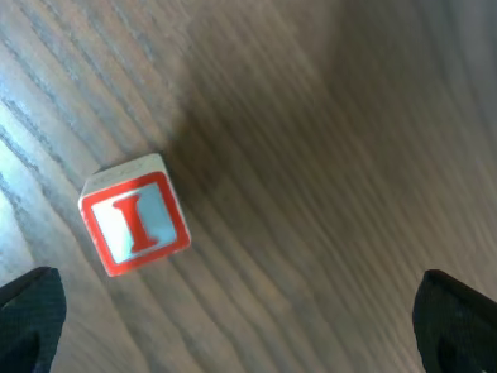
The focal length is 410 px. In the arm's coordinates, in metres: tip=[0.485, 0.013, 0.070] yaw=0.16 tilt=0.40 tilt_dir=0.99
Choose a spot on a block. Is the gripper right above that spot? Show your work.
Block: pixel (133, 216)
Going straight down, the gripper lands at: (181, 197)
Gap right in the image ≈ -0.021 m
Gap up in the image ≈ 0.003 m
Image right, in the arm's axes = (cos(yaw), sin(yaw)) = (cos(0.16), sin(0.16)) = (0.987, 0.159)
Image up, in the arm's axes = (-sin(yaw), cos(yaw)) = (-0.159, 0.987)
Move = gap right · image right + gap up · image up = -0.021 · (0.987, 0.159) + 0.003 · (-0.159, 0.987) = (-0.021, 0.000) m
Goal = tip + move = (0.485, 0.013) + (-0.021, 0.000) = (0.464, 0.013) m
Length of the move = √((-0.021)² + 0.000²) = 0.021 m
Lined up (within 0.02 m)? 0.021 ≥ 0.02, so no
